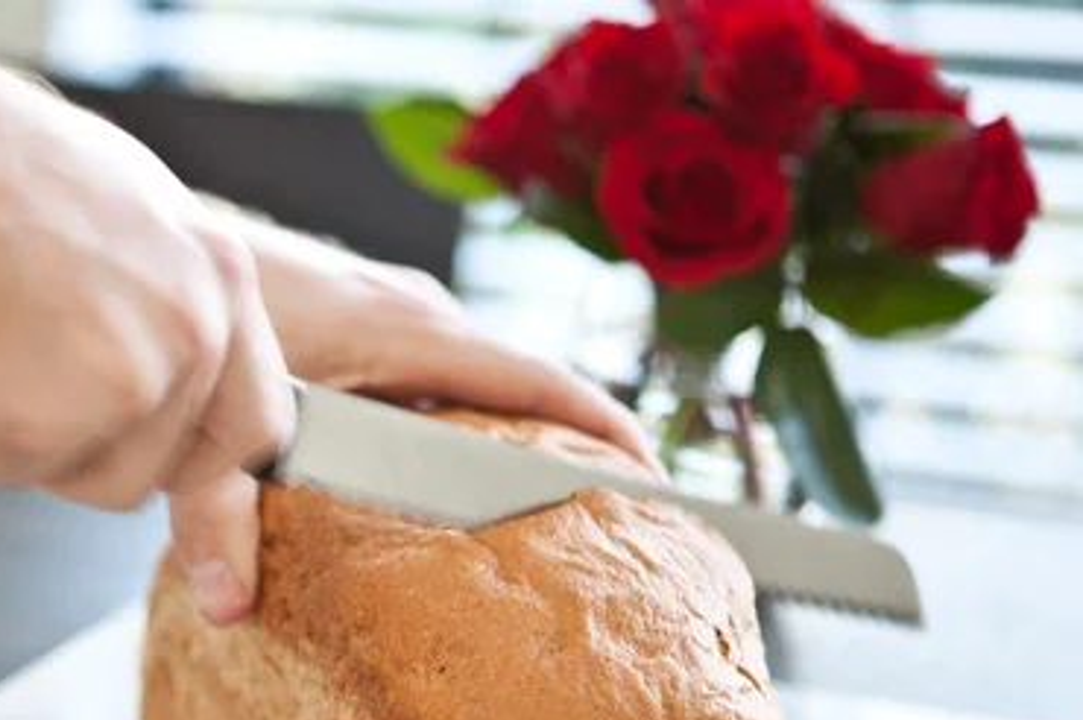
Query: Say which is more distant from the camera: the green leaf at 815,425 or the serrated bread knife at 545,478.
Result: The green leaf is further away.
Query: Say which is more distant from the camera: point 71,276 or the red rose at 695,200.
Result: The red rose at 695,200 is further away.
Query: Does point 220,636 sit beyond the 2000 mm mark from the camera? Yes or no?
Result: No
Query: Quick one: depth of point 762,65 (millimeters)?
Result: Somewhere near 1216 mm.
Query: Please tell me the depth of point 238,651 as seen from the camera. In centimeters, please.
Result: Depth: 105.9 cm.
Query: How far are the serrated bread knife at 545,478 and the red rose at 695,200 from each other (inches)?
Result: Best guess: 10.0 in.
